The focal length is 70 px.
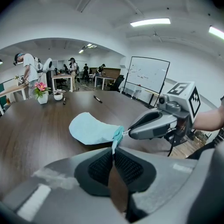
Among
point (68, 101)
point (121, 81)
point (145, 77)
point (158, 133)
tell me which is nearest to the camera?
point (158, 133)

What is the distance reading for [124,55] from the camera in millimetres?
2748

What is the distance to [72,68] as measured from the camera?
2.188m

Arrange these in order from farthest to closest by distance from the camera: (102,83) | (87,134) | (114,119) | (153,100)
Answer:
(102,83) > (153,100) > (114,119) > (87,134)

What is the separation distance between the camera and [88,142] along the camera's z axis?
187 mm

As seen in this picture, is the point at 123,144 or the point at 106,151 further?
the point at 123,144

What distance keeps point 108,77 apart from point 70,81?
2.350 m

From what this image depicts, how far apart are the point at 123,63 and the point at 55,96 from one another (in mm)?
3715

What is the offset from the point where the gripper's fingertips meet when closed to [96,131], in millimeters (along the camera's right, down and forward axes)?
(-58, 9, 101)

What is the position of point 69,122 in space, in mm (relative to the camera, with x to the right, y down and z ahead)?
(-186, 44, 259)

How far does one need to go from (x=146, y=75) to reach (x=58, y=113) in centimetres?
211.3

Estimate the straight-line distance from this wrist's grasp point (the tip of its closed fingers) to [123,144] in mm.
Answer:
133

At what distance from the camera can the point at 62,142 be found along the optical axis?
177mm

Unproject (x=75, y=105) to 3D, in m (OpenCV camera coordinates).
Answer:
(-0.227, -0.041, 0.385)

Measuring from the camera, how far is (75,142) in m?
0.191

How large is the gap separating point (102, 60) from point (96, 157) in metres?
5.524

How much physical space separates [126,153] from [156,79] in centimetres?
202.1

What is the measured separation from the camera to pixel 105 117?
13.54 inches

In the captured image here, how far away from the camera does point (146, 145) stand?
22.7cm

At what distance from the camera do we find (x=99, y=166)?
0.066m

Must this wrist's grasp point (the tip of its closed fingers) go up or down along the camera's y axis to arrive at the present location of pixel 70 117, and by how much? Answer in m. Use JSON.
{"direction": "up", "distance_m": 0.030}

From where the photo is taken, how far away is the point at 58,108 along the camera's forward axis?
32.5cm

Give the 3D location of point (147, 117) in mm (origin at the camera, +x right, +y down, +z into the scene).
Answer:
(94, 13, 163)

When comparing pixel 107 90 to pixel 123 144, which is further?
pixel 107 90

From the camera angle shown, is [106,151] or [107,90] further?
[107,90]

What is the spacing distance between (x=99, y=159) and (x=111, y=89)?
148.42 inches

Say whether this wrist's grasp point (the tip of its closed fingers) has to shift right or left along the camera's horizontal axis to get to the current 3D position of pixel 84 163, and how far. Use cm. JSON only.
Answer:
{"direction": "left", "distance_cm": 3.5}
